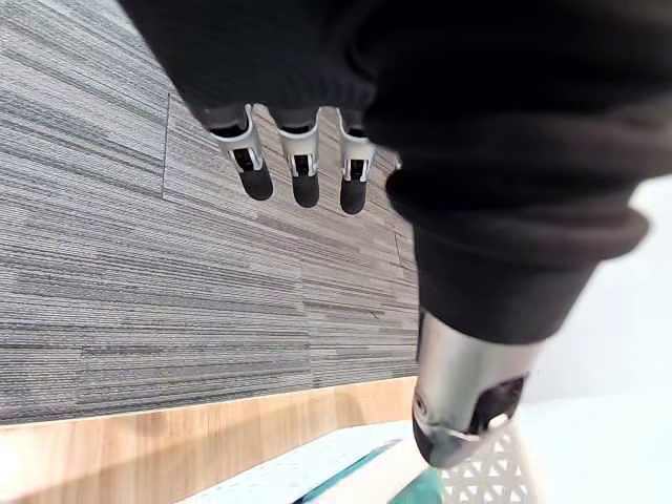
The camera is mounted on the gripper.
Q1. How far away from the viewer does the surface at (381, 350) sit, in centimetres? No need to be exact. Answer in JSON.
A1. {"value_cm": 104}

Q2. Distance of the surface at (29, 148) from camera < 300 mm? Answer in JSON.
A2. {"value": false}

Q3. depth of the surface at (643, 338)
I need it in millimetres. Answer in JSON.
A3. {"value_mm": 1036}

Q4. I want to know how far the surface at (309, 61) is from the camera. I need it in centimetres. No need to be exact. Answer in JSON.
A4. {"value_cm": 5}

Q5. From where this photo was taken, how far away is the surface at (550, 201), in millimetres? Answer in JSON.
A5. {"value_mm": 49}

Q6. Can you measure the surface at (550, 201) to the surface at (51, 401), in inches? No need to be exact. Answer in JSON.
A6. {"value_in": 25}

